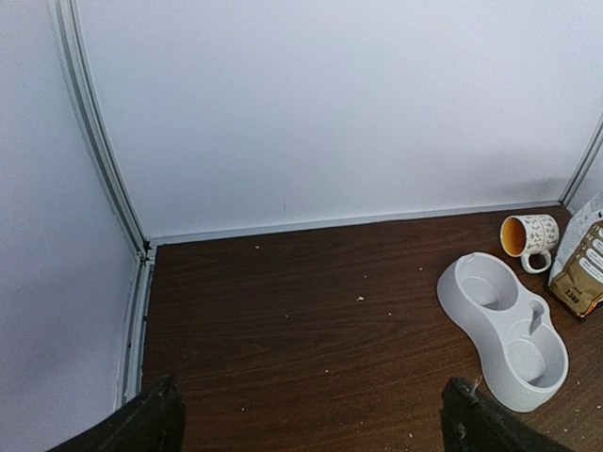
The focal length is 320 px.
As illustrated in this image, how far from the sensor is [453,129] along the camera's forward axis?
56.3 centimetres

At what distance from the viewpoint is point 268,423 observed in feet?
1.21

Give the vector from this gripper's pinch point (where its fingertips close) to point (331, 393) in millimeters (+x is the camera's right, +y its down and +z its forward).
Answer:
(29, 164, 310)

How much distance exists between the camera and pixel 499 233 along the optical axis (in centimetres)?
65.1

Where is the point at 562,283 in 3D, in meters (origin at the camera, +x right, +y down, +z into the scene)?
(0.507, 0.096, 0.492)

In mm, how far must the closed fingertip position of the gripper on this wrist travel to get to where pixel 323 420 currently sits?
342

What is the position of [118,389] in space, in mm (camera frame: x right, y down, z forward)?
(-305, 245, 404)

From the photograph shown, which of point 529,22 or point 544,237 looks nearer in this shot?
point 529,22

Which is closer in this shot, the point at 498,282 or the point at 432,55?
the point at 432,55

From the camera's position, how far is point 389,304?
51.2 cm

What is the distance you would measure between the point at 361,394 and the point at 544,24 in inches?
29.50

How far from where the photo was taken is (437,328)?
1.571 feet

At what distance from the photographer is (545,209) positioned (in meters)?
0.74

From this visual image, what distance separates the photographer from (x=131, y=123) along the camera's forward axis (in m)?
0.44

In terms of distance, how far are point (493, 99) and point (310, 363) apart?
0.59 meters

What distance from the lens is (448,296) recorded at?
49.9cm

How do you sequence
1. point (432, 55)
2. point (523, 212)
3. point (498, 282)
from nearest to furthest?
1. point (432, 55)
2. point (498, 282)
3. point (523, 212)

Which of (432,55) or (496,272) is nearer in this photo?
(432,55)

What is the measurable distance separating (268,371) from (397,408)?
189mm

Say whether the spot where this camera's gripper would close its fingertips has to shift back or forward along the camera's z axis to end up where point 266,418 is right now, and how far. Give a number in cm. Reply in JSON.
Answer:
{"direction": "forward", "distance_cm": 28.0}

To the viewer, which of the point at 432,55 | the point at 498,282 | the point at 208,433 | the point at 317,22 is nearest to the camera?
the point at 208,433

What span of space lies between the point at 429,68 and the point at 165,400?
573 millimetres

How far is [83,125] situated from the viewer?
39.0 centimetres

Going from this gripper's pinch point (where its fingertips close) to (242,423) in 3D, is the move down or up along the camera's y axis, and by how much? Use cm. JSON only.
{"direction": "down", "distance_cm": 19.5}

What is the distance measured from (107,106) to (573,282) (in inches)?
35.11

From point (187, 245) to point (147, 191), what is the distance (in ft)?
0.43

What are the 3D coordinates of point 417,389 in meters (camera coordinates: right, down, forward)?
(0.157, 0.222, 0.406)
